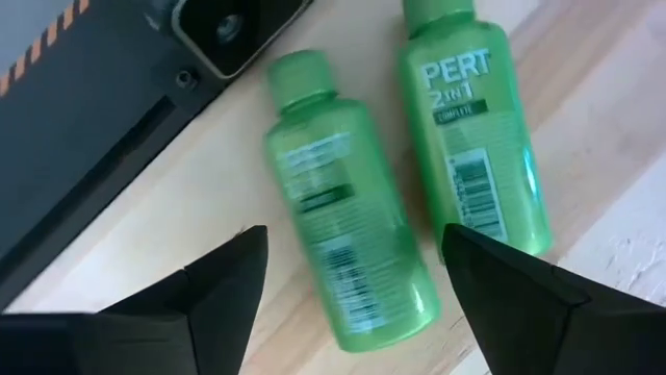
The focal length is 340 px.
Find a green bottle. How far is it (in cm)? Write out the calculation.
Pixel: (378, 292)
Edges: (289, 56), (396, 342)
Size in the image = √((396 - 289)² + (342 - 56)²) = 305 px
True size ≈ 9.7 cm
Depth = focal length · true size / size in the image = 340 · 9.7 / 305 = 10.8 cm
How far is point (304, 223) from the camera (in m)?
0.105
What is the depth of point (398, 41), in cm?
12.4
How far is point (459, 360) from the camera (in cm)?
13.1
